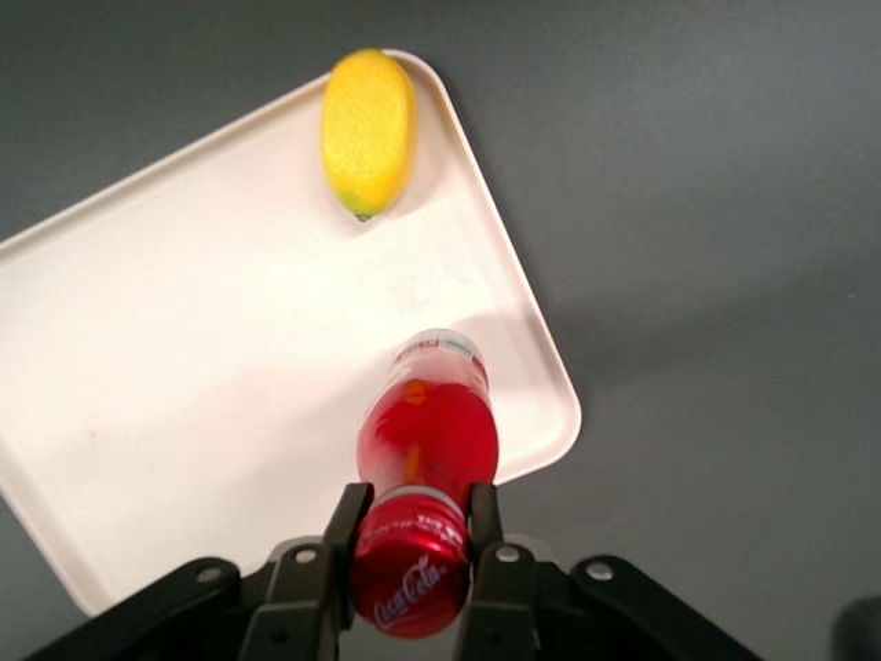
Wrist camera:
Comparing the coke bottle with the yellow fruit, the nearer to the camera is the coke bottle.
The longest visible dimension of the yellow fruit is 8 centimeters.
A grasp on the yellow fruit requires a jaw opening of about 5 centimeters.
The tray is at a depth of 34 centimeters.
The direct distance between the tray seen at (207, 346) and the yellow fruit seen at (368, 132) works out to 17 centimeters.
